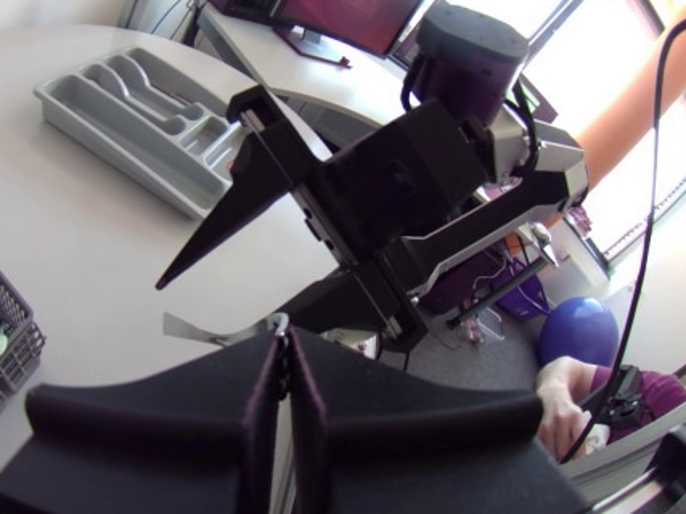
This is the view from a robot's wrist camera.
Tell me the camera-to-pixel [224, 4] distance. 101.1 centimetres.
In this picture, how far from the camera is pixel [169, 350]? 36.3 centimetres.
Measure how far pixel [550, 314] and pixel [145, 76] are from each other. 310.2 centimetres.
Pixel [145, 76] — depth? 54.2 centimetres.
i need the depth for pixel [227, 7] 102.5 centimetres.
